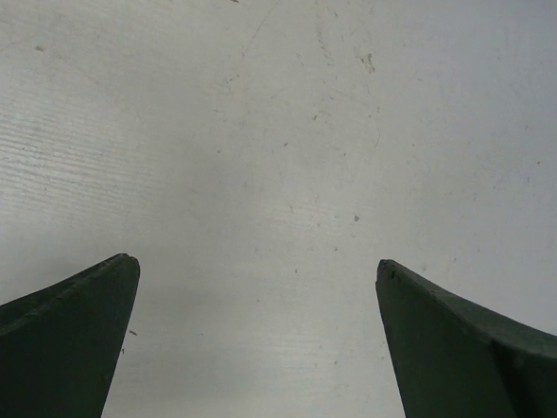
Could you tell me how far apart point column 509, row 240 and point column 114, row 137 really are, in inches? Roughly 16.0 in.
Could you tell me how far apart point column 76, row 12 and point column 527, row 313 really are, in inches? Roughly 20.1 in.
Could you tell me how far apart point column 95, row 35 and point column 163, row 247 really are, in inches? Roughly 5.0 in.
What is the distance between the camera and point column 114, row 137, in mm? Roughly 235 mm.
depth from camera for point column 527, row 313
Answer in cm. Roughly 46.1 cm.
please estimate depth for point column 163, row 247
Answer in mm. Roughly 250 mm.
